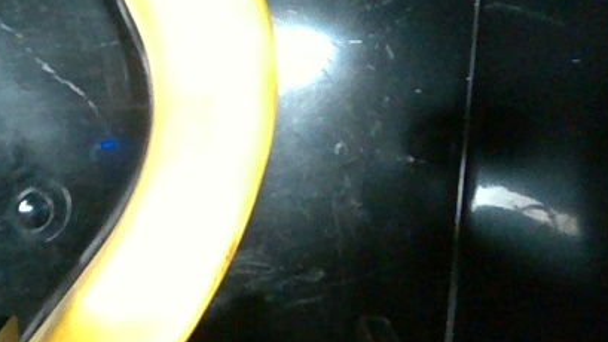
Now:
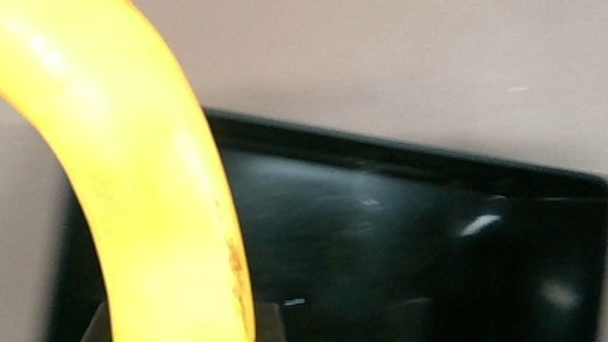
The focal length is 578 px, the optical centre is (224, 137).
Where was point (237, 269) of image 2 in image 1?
moved
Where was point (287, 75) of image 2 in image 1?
out of view
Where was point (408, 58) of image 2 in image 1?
out of view
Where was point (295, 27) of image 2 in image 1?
out of view
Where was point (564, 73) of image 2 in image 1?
out of view
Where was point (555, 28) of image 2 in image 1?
out of view
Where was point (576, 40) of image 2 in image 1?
out of view
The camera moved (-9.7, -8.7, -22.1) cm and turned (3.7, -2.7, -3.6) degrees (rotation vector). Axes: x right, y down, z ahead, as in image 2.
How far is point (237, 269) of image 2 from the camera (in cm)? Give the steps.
Same point in image 1: it moved, so can't triangulate
Depth ≈ 13.2 cm
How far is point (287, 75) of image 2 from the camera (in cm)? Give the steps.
Same point in image 1: out of view, so can't triangulate
Depth ≈ 42.3 cm
